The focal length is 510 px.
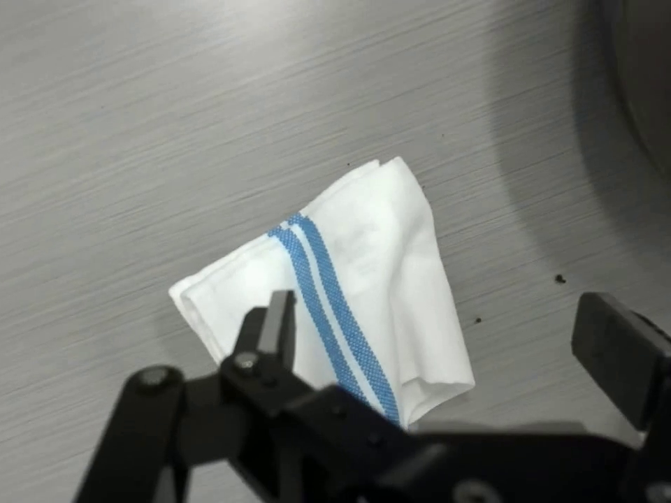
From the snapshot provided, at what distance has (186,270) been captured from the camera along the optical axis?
0.31 metres

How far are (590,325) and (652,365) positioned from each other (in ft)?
0.09

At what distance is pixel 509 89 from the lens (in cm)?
29.9

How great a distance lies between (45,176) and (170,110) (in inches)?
3.30

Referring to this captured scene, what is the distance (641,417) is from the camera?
0.426 ft

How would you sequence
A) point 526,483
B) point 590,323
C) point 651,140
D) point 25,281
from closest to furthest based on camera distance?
point 526,483 < point 590,323 < point 651,140 < point 25,281

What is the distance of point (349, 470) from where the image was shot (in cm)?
8.2

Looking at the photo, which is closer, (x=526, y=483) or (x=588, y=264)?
(x=526, y=483)

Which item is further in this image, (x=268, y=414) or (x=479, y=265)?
(x=479, y=265)

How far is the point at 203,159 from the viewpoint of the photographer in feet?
0.99

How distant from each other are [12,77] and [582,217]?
1.122 feet

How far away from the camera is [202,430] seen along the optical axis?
0.11 m

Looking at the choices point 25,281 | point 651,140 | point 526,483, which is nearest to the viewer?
point 526,483

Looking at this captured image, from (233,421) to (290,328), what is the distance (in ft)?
0.11

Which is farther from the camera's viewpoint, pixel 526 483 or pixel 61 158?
pixel 61 158

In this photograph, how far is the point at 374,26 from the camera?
29.2 cm

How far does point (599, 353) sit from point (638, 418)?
2.2 centimetres

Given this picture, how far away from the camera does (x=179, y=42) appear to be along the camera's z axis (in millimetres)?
290

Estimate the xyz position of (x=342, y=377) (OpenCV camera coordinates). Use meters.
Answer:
(0.003, 0.058, 0.237)

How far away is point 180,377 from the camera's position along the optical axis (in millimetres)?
110

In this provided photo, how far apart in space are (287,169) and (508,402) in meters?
0.20

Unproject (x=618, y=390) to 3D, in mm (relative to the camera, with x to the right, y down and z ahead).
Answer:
(76, 37, 137)

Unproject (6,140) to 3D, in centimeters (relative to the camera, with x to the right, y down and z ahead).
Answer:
(-19.0, -6.4, 29.8)
